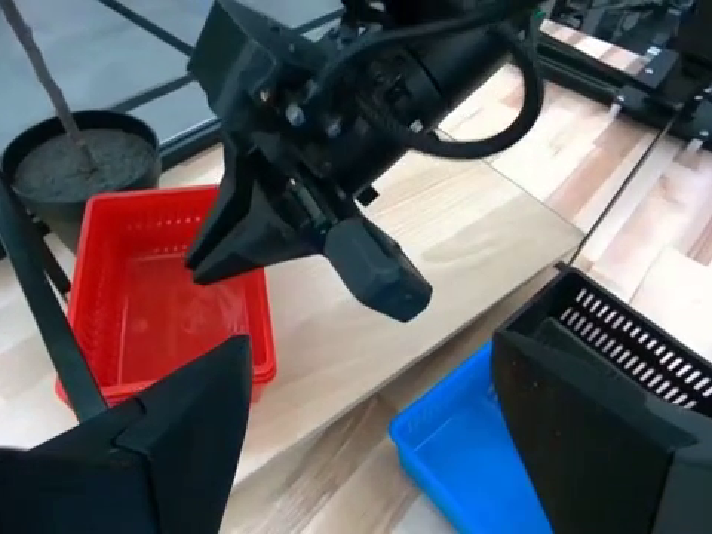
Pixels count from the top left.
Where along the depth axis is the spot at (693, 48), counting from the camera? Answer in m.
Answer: 0.600 meters
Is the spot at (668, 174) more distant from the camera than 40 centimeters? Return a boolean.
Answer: True
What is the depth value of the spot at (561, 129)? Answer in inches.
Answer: 25.5 inches
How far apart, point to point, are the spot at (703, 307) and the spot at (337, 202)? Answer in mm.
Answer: 437 millimeters
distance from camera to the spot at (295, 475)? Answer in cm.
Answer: 33.6 centimeters
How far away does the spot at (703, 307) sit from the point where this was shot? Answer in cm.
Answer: 47.9 centimeters
